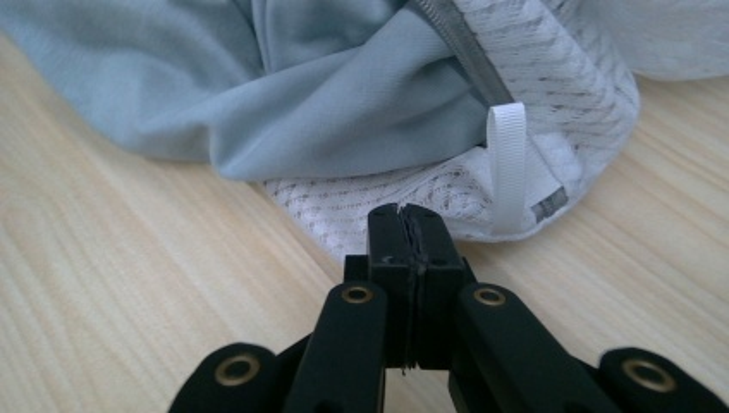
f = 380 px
<question>please estimate depth for pixel (444, 240)</question>
<answer>8.2cm</answer>
<question>From where this photo was taken, how far away is pixel (141, 166)?</question>
<answer>15.4cm</answer>
<question>How far is pixel (184, 248) from me, looking through this camera?</question>
<answer>14.0cm</answer>
<question>Is the distance from the camera to pixel (308, 319) smaller than the distance from the camera to pixel (248, 64)? Return a boolean.</question>
<answer>true</answer>
<question>Who's farther from the camera here, pixel (59, 363) or pixel (595, 116)?</question>
<answer>pixel (59, 363)</answer>
